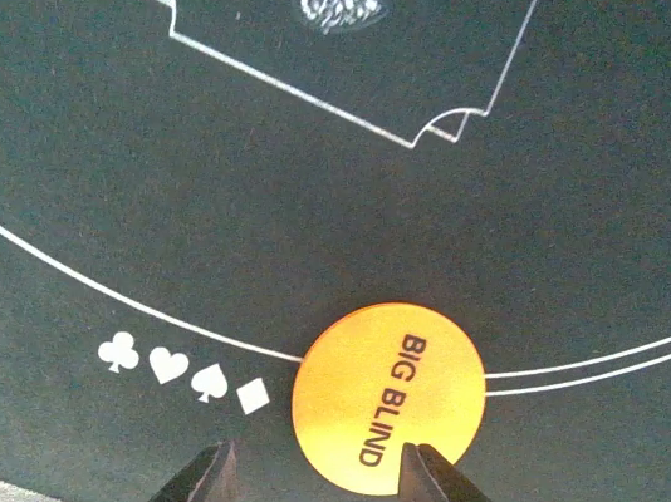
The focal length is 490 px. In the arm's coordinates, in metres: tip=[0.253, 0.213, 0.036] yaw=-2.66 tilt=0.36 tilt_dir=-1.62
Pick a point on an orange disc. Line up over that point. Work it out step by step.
Orange disc: pixel (388, 400)
Where the gripper would land: (301, 424)
Gap right in the picture ≈ 0.022 m
Gap up in the picture ≈ 0.005 m
Picture right, in the arm's axes = (cos(yaw), sin(yaw)) = (cos(-2.66), sin(-2.66)) = (-0.886, -0.463)
Picture up, in the arm's axes = (-sin(yaw), cos(yaw)) = (0.463, -0.886)
Move = gap right × picture right + gap up × picture up = 0.022 × (-0.886, -0.463) + 0.005 × (0.463, -0.886) = (-0.017, -0.015) m
Goal = tip + move = (0.253, 0.213) + (-0.017, -0.015) = (0.236, 0.198) m
Length of the move = √((-0.017)² + (-0.015)²) = 0.023 m
Already lined up (within 0.02 m)? 0.023 ≥ 0.02, so no
